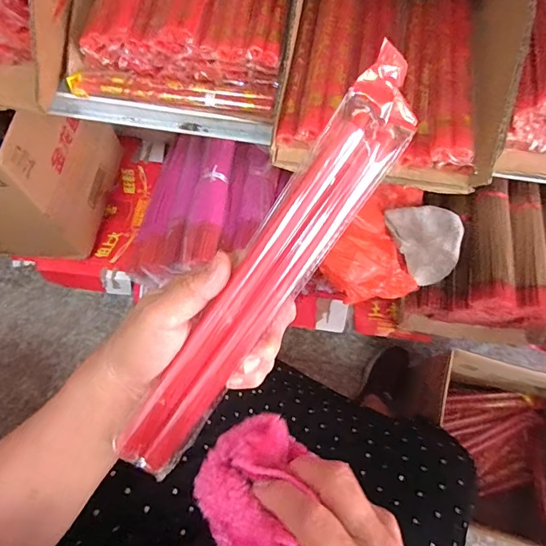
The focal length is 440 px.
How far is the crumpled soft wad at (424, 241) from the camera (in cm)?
90.6
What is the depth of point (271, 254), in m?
0.249
